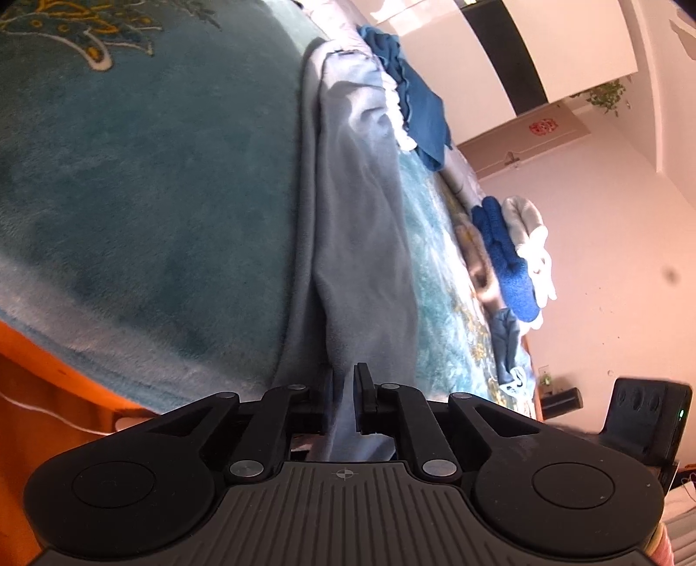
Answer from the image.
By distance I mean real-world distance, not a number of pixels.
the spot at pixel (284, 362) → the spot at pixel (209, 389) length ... 4.0 centimetres
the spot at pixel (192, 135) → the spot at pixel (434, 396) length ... 28.5 centimetres
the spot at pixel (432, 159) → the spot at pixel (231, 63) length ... 61.7 centimetres
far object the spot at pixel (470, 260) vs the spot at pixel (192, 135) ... the spot at pixel (470, 260)
